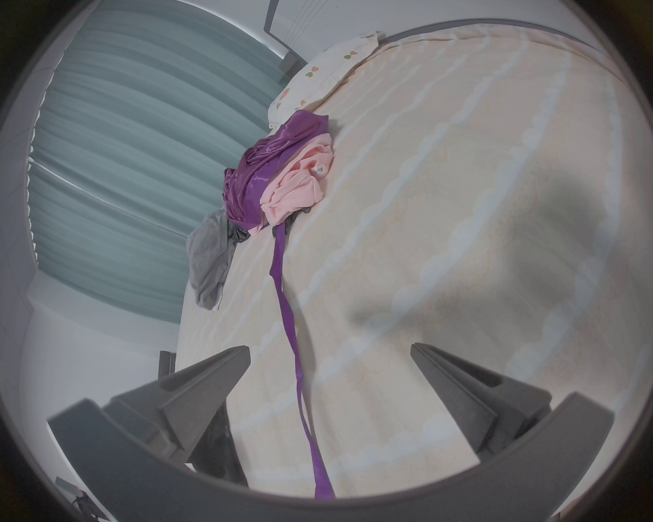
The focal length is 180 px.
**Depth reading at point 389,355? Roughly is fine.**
0.11 m

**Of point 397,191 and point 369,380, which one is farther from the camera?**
Point 397,191

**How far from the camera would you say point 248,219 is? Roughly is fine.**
0.30 m

